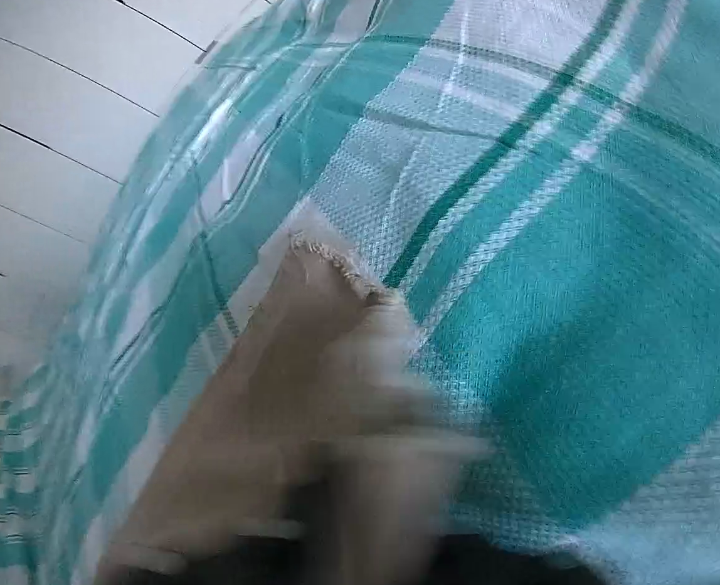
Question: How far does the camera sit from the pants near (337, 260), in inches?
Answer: 5 inches or so.

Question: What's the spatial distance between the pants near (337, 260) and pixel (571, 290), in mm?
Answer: About 77 millimeters, straight-line.

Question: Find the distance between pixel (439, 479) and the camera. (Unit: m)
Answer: It's 0.08 meters away.

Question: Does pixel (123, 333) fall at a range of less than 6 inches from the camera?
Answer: No

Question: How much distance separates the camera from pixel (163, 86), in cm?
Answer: Roughly 149 centimeters from the viewpoint.

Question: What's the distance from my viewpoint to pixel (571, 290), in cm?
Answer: I'd say 7 centimeters.

